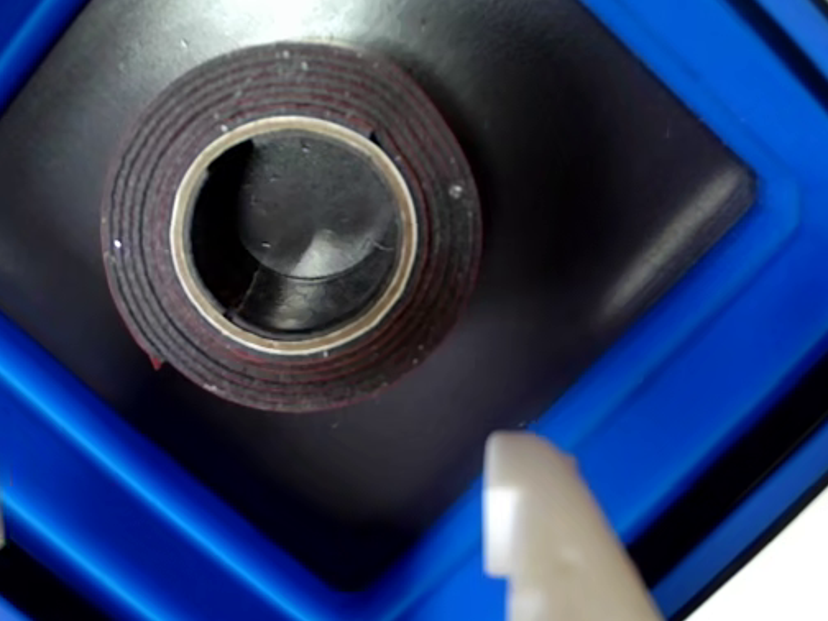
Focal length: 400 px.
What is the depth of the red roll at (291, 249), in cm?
12.4
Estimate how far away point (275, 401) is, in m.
0.14
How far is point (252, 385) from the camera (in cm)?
13.9
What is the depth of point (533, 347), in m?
0.16
